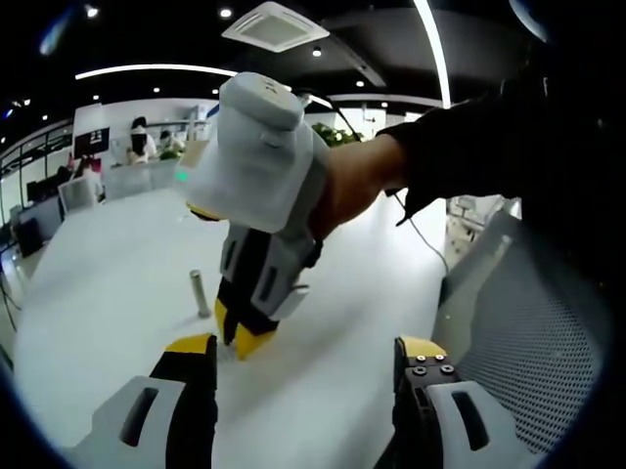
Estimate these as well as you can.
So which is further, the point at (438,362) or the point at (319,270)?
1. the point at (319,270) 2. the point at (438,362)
1. the point at (319,270)
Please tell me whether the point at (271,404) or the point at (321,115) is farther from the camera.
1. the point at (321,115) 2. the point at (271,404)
1. the point at (321,115)
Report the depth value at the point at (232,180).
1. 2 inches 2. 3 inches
2. 3 inches
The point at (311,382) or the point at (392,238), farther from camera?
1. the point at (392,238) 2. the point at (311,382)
1. the point at (392,238)
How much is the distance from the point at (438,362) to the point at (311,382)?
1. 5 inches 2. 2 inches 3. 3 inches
1. 5 inches
